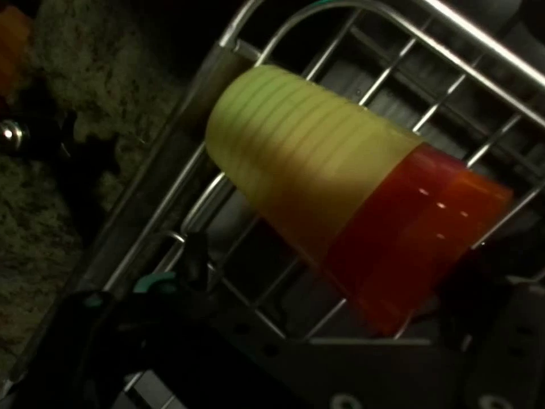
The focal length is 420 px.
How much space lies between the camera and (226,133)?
0.608 feet

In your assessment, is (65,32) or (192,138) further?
(65,32)

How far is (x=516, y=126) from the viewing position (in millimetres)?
221

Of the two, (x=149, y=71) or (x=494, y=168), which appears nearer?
(x=494, y=168)

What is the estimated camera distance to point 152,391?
0.31 metres

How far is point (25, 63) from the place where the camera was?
0.36 meters

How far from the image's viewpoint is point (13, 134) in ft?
0.77

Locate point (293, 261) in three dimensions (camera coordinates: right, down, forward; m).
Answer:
(0.012, 0.034, 0.253)

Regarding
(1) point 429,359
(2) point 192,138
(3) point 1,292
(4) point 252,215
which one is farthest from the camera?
(3) point 1,292

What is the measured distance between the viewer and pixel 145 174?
196 millimetres

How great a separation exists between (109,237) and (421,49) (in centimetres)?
19.1

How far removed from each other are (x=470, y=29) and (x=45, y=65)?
34.3 cm

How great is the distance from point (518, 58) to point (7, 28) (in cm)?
194.1

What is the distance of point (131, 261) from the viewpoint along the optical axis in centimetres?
25.9

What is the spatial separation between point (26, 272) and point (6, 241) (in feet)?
0.13

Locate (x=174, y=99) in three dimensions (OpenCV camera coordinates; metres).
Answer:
(-0.076, -0.082, 0.320)

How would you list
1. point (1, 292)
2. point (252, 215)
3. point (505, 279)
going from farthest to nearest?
point (1, 292)
point (252, 215)
point (505, 279)

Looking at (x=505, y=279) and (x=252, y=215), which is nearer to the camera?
(x=505, y=279)

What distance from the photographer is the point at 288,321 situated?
273mm

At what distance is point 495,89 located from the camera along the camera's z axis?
6.90 inches

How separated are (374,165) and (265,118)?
5.1 centimetres

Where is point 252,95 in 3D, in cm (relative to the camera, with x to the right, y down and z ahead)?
(-0.9, -4.7, 18.1)

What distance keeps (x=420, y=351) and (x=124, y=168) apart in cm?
30.1
